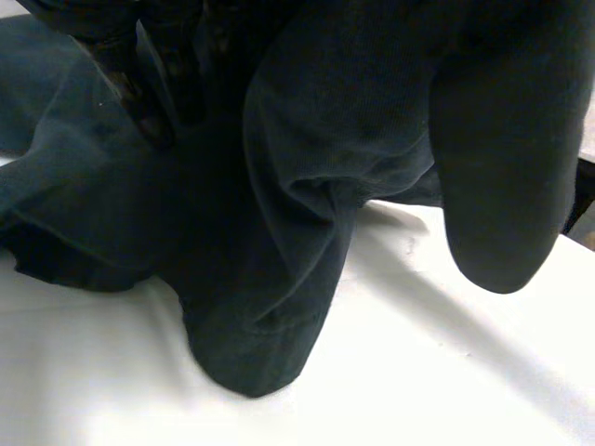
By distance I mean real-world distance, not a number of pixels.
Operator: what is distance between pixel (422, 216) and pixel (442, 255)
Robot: 69 millimeters
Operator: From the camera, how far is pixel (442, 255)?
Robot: 339 millimeters
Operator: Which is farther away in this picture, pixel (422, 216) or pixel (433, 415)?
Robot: pixel (422, 216)
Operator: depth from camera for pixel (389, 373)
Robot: 213 millimeters
